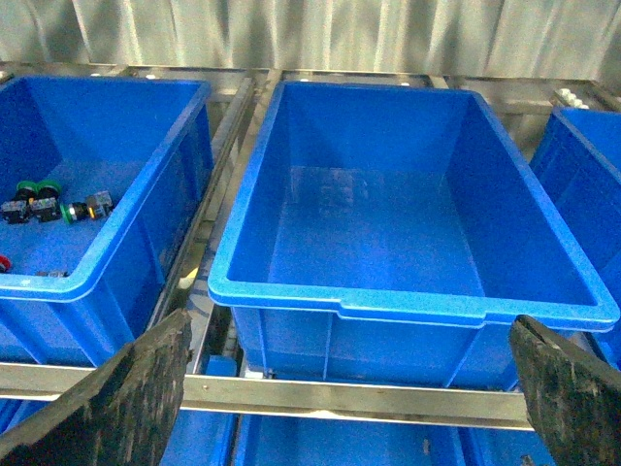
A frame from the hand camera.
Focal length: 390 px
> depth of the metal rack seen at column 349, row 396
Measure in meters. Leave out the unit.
0.411
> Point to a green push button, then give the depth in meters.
column 98, row 204, 0.645 metres
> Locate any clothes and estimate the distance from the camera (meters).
no clothes in this image
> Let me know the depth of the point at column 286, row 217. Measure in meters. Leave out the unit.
0.678
